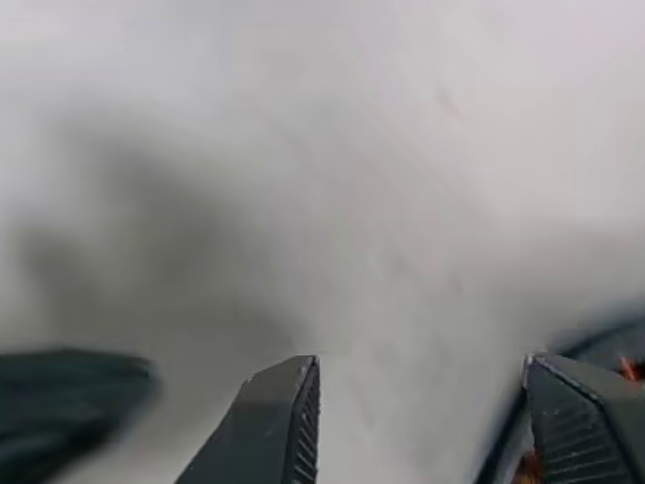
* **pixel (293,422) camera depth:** 7.6 centimeters.
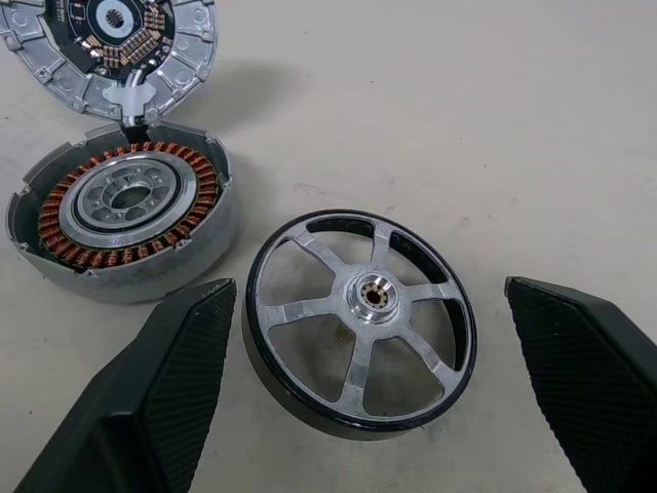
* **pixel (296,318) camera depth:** 12.5 centimeters.
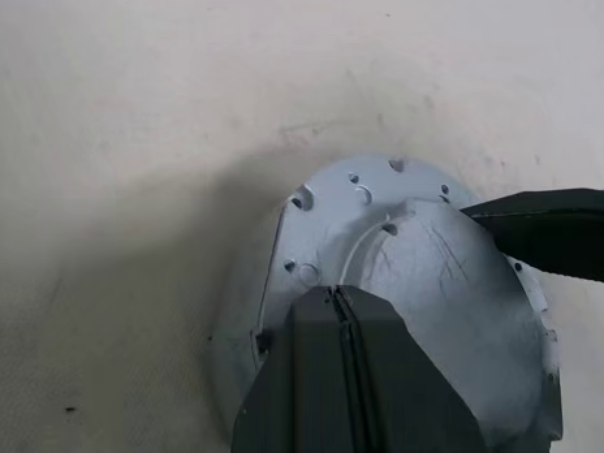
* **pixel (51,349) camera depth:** 10.8 centimeters.
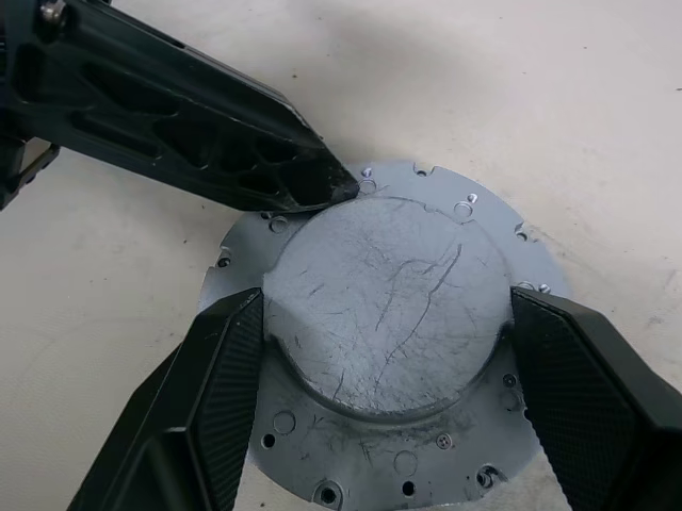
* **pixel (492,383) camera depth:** 9.1 centimeters.
